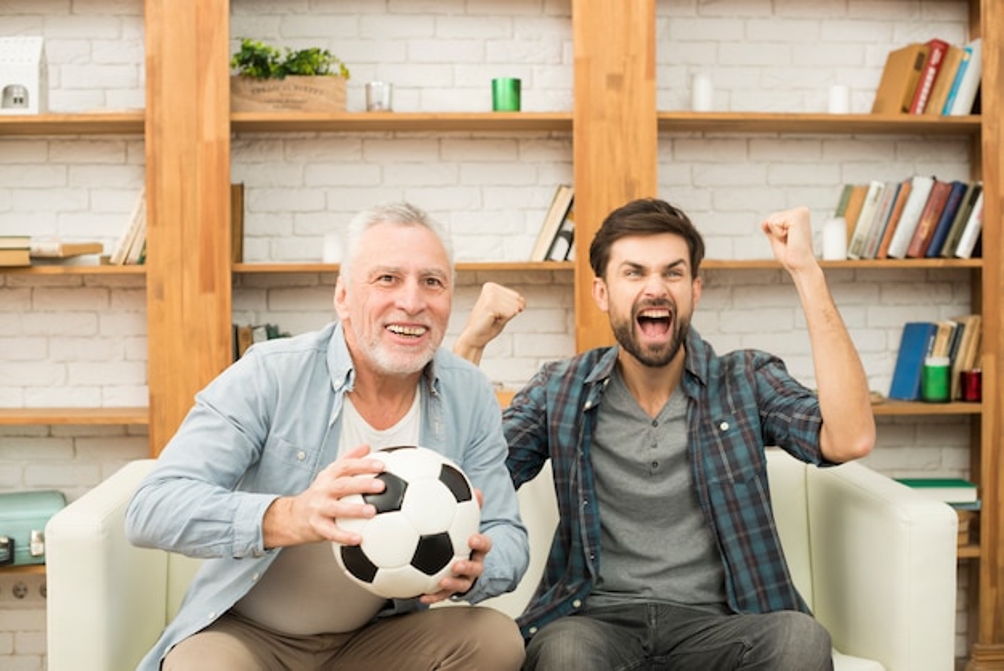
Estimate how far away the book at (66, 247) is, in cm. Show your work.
Endpoints: (29, 249), (103, 249)
Real size ≈ 23.0 cm
Apparent size = 103 − 29 = 74 px
Focal length ≈ 1170 px
Distance from the camera = focal length × real size ÷ apparent size = 1170 × 23.0 ÷ 74 = 363.6 cm
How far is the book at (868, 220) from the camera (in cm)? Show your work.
Endpoints: (878, 181), (851, 259)
Real size ≈ 27.1 cm
Apparent size = √((878 − 851)² + (259 − 181)²) = 83 px
Distance from the camera = focal length × real size ÷ apparent size = 1170 × 27.1 ÷ 83 = 382.0 cm
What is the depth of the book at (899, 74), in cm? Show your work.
Endpoints: (911, 43), (887, 114)
Real size ≈ 24.5 cm
Apparent size = √((911 − 887)² + (114 − 43)²) = 75 px
Distance from the camera = focal length × real size ÷ apparent size = 1170 × 24.5 ÷ 75 = 382.2 cm
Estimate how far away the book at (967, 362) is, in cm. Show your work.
Endpoints: (971, 314), (958, 399)
Real size ≈ 28.1 cm
Apparent size = √((971 − 958)² + (399 − 314)²) = 86 px
Distance from the camera = focal length × real size ÷ apparent size = 1170 × 28.1 ÷ 86 = 382.3 cm
